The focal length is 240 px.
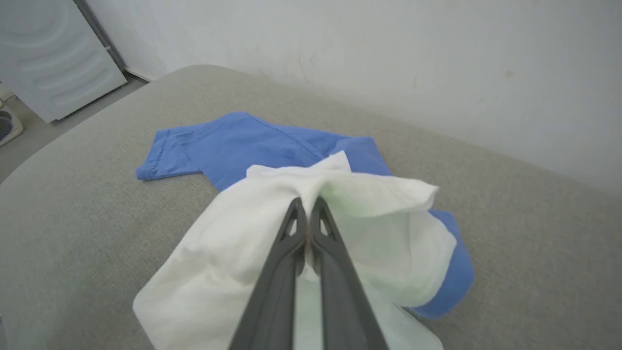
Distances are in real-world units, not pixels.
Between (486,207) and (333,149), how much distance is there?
161 mm

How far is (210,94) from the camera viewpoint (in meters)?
0.42

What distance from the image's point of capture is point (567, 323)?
153mm

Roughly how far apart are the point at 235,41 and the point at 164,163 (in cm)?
47.6

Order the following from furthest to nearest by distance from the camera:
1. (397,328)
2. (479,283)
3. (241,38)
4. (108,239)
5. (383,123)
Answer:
(241,38) > (383,123) > (108,239) > (479,283) > (397,328)

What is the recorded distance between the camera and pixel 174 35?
0.80 metres

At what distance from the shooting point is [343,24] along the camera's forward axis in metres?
0.42

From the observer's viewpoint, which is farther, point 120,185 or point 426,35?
point 426,35

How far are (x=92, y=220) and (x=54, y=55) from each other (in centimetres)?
152.0

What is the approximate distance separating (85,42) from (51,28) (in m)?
0.15

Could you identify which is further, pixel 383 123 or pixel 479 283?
pixel 383 123

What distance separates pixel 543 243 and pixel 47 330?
43.7cm

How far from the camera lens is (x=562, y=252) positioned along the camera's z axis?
188mm

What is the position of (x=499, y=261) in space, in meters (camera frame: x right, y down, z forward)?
(0.152, 0.070, 0.186)

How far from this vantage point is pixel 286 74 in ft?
1.96

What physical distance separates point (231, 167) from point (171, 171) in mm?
73

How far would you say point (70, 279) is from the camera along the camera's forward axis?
0.22 metres

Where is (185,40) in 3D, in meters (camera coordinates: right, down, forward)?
(-0.407, -0.445, 0.782)

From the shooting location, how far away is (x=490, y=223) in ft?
0.69

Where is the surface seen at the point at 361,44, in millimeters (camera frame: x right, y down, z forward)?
(93, -229, 420)

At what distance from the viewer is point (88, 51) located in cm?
125.3

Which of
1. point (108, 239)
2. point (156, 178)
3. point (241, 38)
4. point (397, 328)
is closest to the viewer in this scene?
point (397, 328)

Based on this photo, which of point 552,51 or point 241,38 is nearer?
point 552,51
